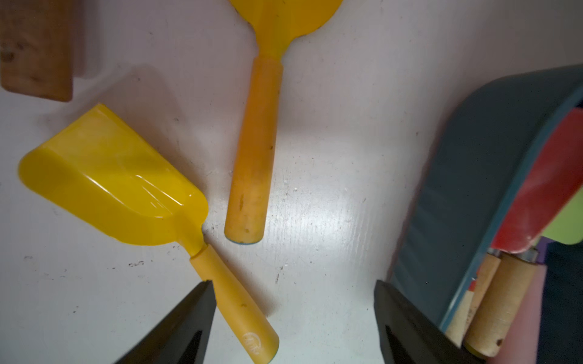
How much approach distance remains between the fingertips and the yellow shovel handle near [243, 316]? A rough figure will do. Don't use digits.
three centimetres

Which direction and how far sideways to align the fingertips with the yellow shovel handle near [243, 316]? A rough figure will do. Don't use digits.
four centimetres to the left

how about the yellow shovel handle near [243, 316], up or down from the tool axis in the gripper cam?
down

